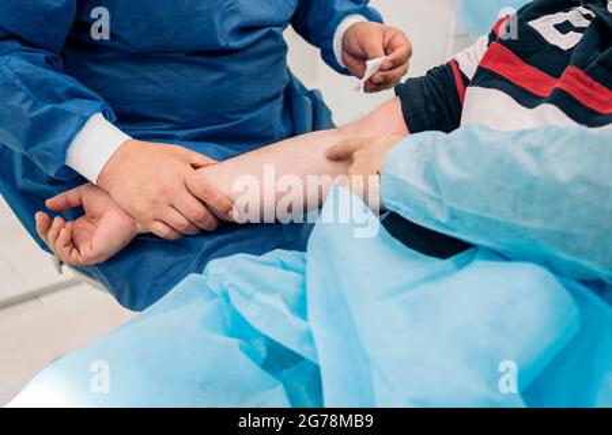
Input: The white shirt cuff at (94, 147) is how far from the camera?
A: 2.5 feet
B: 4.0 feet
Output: B
